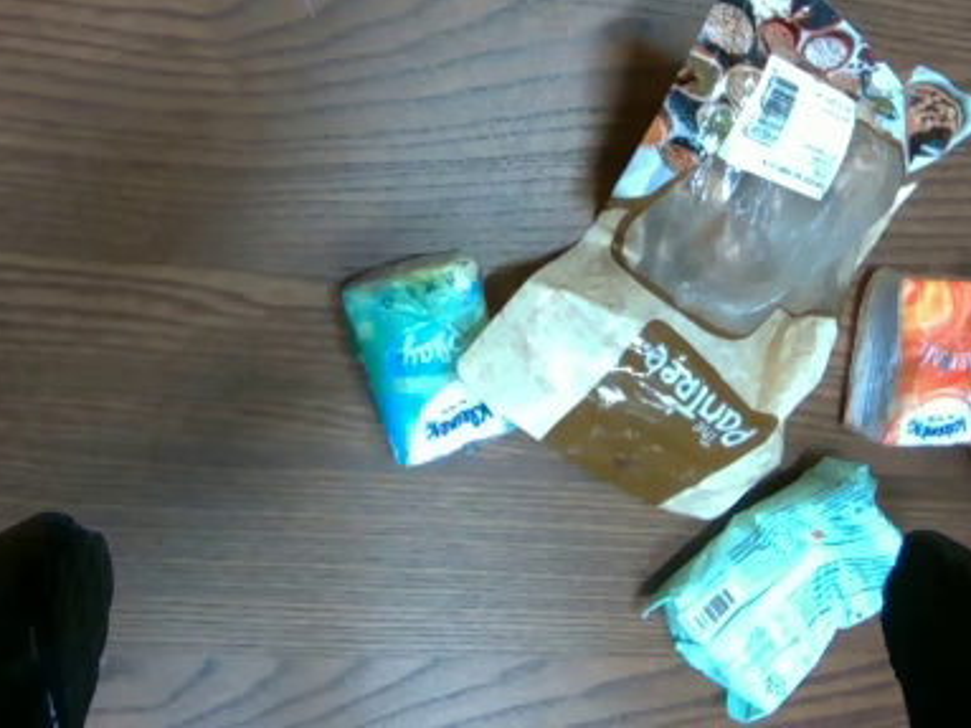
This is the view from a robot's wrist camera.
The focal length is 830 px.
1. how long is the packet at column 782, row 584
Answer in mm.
108 mm
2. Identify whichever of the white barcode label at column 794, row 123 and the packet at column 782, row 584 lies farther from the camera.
The packet
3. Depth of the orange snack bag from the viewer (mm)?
352 mm
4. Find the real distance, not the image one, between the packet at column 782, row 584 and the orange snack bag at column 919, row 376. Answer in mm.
108 mm
